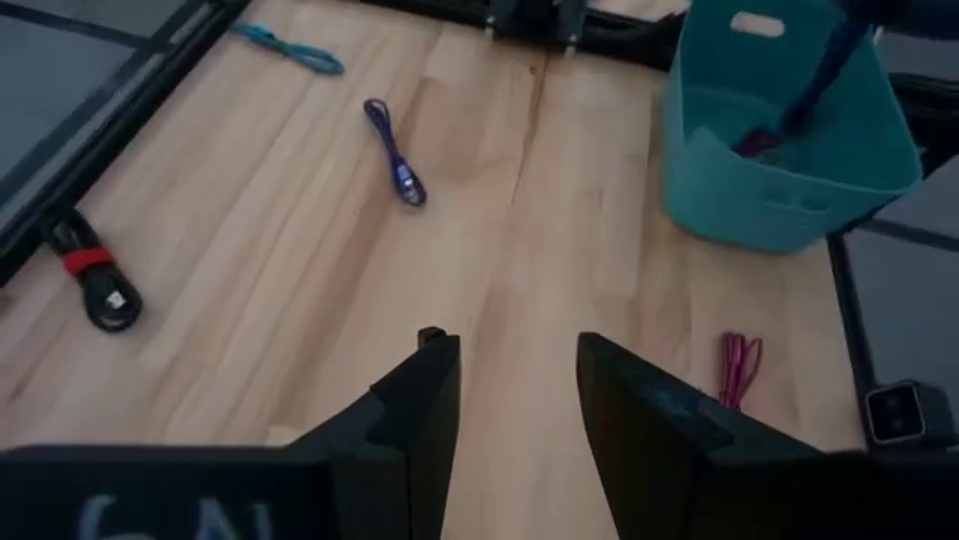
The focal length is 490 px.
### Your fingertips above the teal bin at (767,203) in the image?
No

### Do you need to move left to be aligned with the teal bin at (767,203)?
No

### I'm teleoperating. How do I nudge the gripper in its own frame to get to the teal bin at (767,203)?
24.1 centimetres to the right, then 3.1 centimetres down, then 32.7 centimetres forward

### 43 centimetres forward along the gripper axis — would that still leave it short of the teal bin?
No

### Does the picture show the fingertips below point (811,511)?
No

